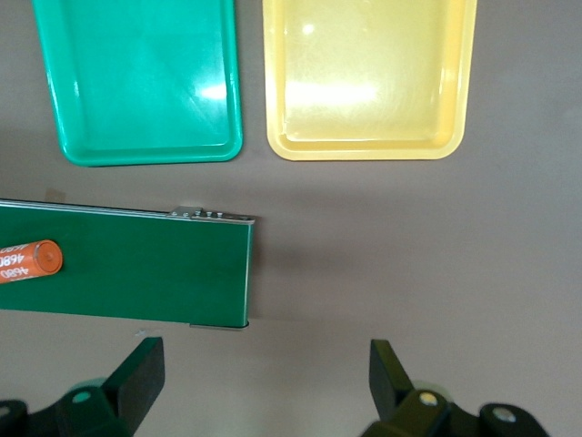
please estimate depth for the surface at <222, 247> 47.0 cm or so.
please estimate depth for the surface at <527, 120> 48.9 cm or so.
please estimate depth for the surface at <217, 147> 49.7 cm or so.
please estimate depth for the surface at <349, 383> 59.0 cm or so.
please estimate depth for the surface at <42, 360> 58.4 cm or so.
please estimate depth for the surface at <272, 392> 59.6 cm or so.
